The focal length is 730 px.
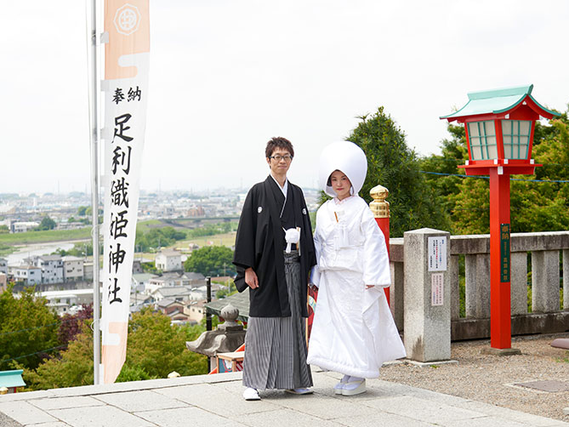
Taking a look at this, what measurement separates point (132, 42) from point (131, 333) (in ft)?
84.9

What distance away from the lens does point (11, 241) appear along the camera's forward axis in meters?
41.0

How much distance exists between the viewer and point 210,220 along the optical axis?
59.2 metres

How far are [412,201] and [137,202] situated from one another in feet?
11.5

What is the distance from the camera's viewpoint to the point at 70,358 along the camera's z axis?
98.3 ft

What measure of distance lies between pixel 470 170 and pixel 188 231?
51.7m

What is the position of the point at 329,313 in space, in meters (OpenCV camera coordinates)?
(0.33, 0.74, 5.42)

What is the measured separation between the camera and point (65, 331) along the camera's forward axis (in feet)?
123

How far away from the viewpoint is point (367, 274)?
17.0ft

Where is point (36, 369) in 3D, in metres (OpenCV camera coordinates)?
(-11.68, 7.37, 34.33)

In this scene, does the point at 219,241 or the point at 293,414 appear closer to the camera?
the point at 293,414

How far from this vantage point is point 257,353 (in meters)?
5.27

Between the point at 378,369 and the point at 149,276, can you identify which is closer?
the point at 378,369

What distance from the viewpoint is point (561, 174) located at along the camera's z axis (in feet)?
56.3

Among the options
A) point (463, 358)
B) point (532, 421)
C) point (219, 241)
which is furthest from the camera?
point (219, 241)

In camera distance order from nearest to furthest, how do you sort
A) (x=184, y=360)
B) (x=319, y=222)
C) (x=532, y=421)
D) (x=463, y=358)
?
(x=532, y=421) < (x=319, y=222) < (x=463, y=358) < (x=184, y=360)

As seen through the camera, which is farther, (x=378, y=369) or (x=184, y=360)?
(x=184, y=360)

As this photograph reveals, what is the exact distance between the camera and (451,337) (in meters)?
7.43

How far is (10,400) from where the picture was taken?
515 centimetres

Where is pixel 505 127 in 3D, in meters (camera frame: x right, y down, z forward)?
(2.05, -0.80, 6.78)

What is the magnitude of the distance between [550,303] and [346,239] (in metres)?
3.83

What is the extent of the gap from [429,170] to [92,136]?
1325 cm

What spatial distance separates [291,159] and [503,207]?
101 inches
